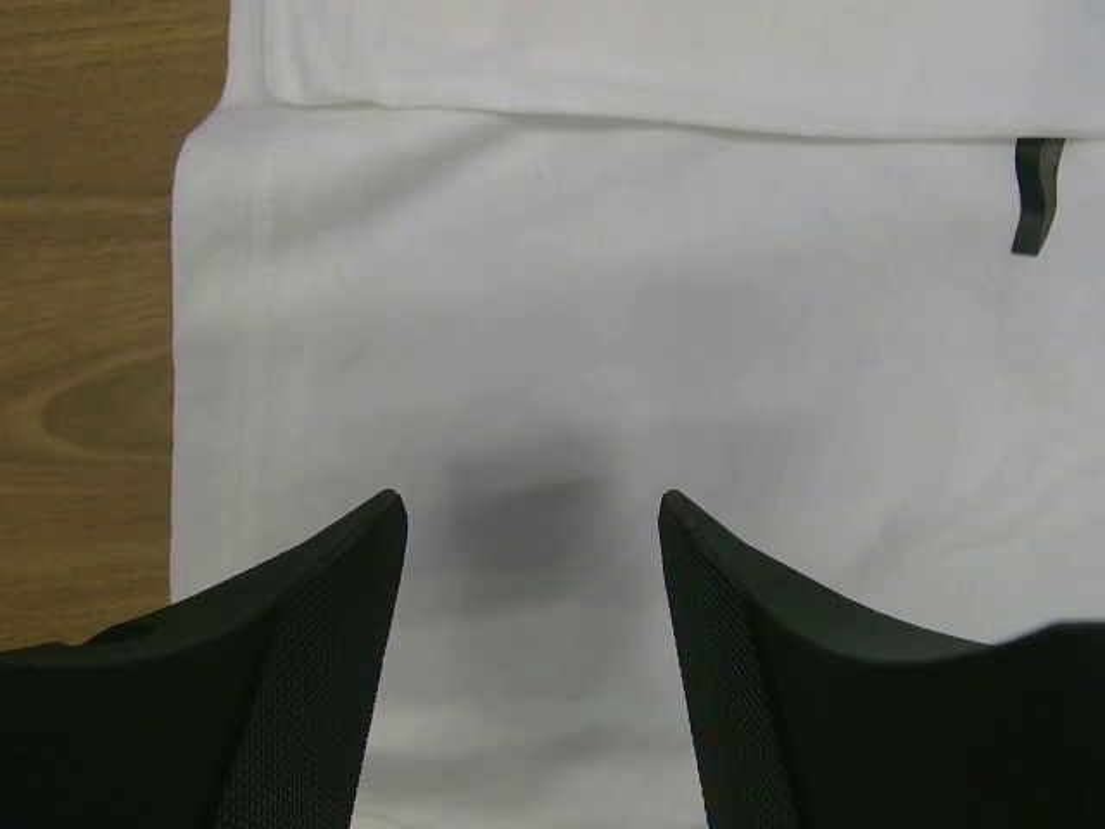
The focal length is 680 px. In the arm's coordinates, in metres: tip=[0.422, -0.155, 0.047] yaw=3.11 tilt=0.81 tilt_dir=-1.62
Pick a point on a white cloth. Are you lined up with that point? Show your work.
White cloth: at (530, 323)
Going straight down, the gripper lands at: (530, 486)
Gap right in the image ≈ 0.000 m
Gap up in the image ≈ 0.042 m
Image right, in the arm's axes = (cos(yaw), sin(yaw)) = (cos(3.11), sin(3.11)) = (-1.000, 0.032)
Image up, in the arm's axes = (-sin(yaw), cos(yaw)) = (-0.032, -1.000)
Move = gap right × image right + gap up × image up = 0.000 × (-1.000, 0.032) + 0.042 × (-0.032, -1.000) = (-0.001, -0.042) m
Target = tip + move = (0.422, -0.155) + (-0.001, -0.042) = (0.421, -0.197) m
Distance to move = √((-0.001)² + (-0.042)²) = 0.042 m
Lined up (within 0.02 m)? 0.042 ≥ 0.02, so no
